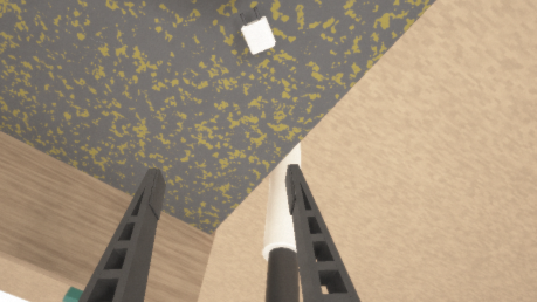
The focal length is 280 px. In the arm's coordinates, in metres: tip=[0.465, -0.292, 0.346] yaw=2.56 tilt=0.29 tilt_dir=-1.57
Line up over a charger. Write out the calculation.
Charger: pixel (257, 33)
Where the gripper would land: (265, 36)
Gap right in the picture ≈ -0.010 m
Gap up in the picture ≈ 0.003 m
Picture right, in the arm's axes = (cos(yaw), sin(yaw)) = (cos(2.56), sin(2.56)) = (-0.836, 0.549)
Picture up, in the arm's axes = (-sin(yaw), cos(yaw)) = (-0.549, -0.836)
Move = gap right × picture right + gap up × picture up = -0.010 × (-0.836, 0.549) + 0.003 × (-0.549, -0.836) = (0.007, -0.008) m
Target = tip + move = (0.465, -0.292) + (0.007, -0.008) = (0.472, -0.300) m
Length of the move = √(0.007² + (-0.008)²) = 0.011 m
Lined up already (within 0.02 m)? 0.011 < 0.02, so yes
